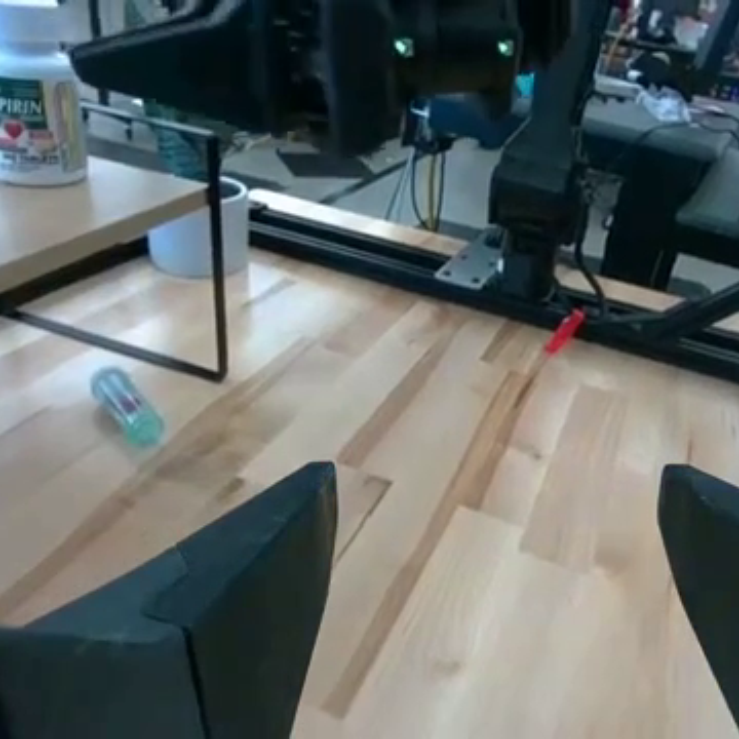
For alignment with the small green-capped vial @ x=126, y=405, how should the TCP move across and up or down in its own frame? 21.7 cm left and 11.0 cm down
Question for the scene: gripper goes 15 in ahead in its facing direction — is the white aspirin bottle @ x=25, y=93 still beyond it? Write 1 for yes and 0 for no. 0
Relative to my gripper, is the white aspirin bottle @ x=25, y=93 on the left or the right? Left
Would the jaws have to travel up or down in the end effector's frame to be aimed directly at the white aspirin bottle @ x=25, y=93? Up
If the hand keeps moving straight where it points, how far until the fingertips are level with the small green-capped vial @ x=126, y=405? 30.3 cm
